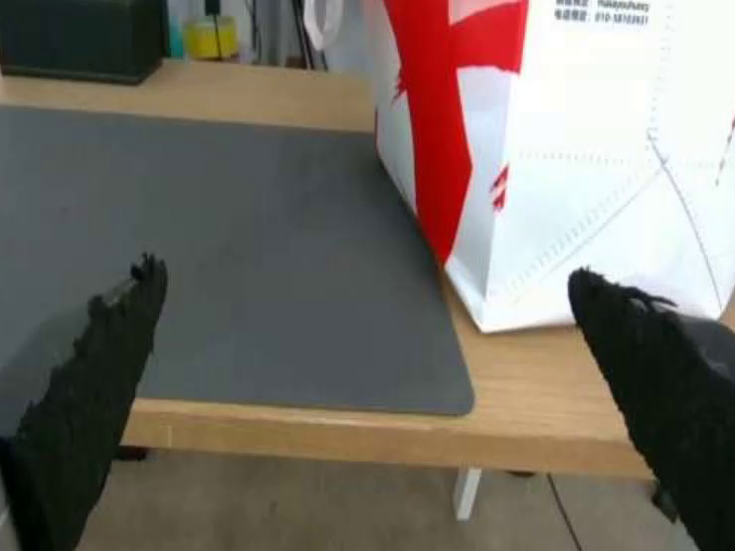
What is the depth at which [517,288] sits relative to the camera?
0.325 m

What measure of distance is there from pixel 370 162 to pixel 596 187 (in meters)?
0.278

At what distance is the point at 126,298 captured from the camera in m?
0.100

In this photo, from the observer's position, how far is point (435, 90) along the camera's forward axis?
318 millimetres

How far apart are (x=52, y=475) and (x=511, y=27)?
275 millimetres

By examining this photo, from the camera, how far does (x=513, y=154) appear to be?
0.971 feet

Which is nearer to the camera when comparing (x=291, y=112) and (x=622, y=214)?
(x=622, y=214)

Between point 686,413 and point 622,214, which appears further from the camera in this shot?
point 622,214

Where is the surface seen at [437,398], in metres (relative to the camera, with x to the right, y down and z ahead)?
(0.041, 0.055, 0.295)

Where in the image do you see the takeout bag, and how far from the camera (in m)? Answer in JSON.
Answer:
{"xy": [606, 110], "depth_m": 0.296}

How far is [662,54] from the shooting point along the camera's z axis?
292 mm

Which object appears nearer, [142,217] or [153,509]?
[142,217]

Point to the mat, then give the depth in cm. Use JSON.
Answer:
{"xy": [99, 229], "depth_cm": 38.9}

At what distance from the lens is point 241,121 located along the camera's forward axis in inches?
23.89

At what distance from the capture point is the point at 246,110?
64.4 centimetres

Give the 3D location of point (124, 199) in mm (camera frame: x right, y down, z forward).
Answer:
(-224, -53, 430)

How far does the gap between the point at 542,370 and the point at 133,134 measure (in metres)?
0.471

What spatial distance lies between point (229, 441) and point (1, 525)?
21.6 cm

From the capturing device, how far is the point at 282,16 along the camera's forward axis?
2792 millimetres
